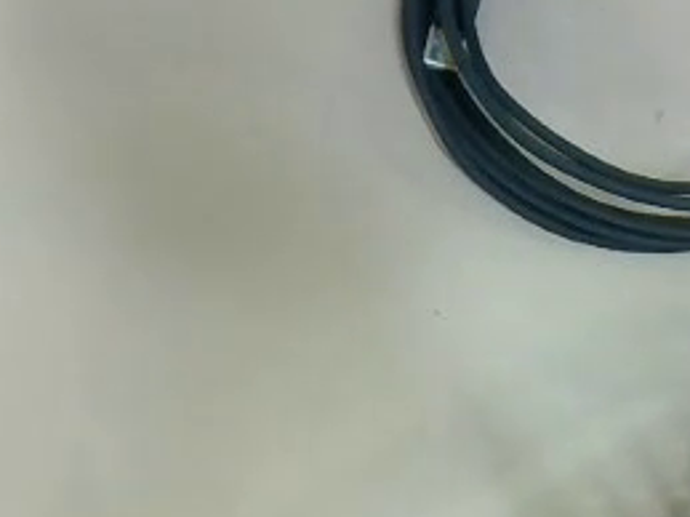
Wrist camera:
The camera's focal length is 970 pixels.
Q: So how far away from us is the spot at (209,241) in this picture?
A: 0.303 metres
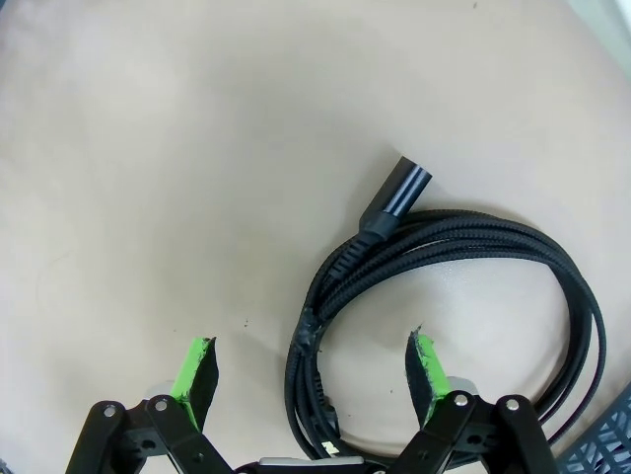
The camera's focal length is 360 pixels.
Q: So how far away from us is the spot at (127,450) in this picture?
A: 0.081 metres
